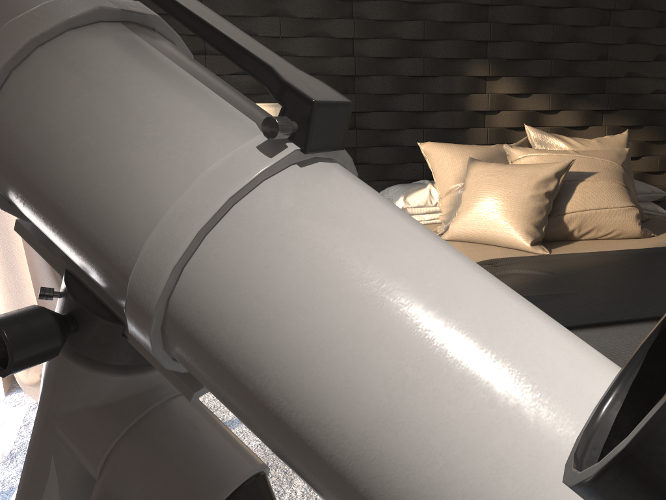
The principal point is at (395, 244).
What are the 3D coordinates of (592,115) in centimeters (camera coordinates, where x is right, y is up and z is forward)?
(124, 81, 361)

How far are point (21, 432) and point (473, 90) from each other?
2.79 metres

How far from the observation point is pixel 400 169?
3.41 m

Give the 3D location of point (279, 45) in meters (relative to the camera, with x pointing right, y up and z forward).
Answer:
(-0.64, 1.08, 3.12)

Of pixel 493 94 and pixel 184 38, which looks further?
pixel 493 94

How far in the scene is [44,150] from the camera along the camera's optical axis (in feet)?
0.66

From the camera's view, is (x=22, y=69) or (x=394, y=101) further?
(x=394, y=101)

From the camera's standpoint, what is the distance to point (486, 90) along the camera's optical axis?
3.44 metres

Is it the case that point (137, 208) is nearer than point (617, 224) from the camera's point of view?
Yes

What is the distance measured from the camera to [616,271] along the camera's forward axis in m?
2.06

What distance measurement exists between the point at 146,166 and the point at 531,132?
3034 mm

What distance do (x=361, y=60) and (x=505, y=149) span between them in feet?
3.25

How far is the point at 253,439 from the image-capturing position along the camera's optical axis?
2.16 m

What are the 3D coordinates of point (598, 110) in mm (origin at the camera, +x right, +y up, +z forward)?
(1284, 850, 3632)

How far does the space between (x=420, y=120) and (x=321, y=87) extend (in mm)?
3262

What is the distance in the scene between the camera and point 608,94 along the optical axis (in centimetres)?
358

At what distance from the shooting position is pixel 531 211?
242 centimetres

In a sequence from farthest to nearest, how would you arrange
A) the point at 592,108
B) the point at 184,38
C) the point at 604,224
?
1. the point at 592,108
2. the point at 184,38
3. the point at 604,224

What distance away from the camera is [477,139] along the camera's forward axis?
11.4 ft

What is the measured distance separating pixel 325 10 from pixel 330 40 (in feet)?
0.52

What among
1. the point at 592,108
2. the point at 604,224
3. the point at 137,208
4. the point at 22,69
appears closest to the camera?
the point at 137,208

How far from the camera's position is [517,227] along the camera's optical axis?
2.40 metres

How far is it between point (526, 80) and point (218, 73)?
1.77 metres
